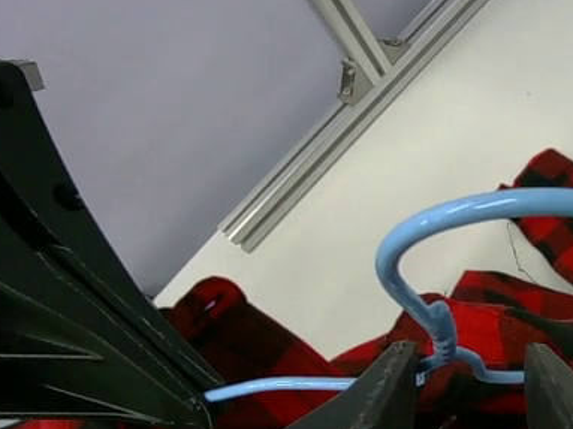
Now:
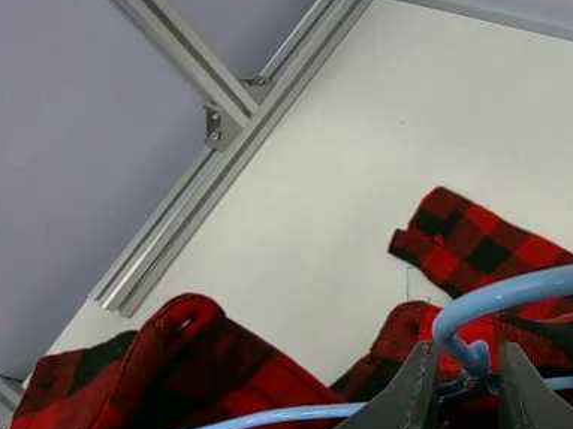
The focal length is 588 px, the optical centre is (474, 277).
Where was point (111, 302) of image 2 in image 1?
[235, 236]
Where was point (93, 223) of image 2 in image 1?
[230, 162]
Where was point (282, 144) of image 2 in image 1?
[408, 105]
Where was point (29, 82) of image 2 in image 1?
[195, 23]
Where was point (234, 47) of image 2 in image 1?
[376, 9]
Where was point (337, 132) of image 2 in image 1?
[463, 97]
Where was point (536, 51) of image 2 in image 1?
out of view
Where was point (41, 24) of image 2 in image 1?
out of view
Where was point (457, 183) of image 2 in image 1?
out of view
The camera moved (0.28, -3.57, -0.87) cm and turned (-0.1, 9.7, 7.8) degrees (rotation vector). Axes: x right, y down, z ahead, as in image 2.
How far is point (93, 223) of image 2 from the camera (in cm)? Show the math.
In image 1: (230, 162)
Lens distortion: small
With the camera's turn undone = (230, 162) rotated by (0.1, -9.7, -7.8) degrees = (88, 195)
Disparity in y = 195 - 223 = -28 px
Pixels from centre = 195 - 277 = -82 px
Depth = (focal length * move down - pixels from centre * move ahead) / disparity = (588 * (-3.57) - (-82) * (-0.87)) / (-28) = (-2099.16 - 71.34) / (-28) = -2170.5 / (-28) = 77.5 cm
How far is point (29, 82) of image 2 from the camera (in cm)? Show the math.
In image 1: (195, 23)
Lens distortion: too large to triangulate
Depth by eye ≈ 63.0 cm
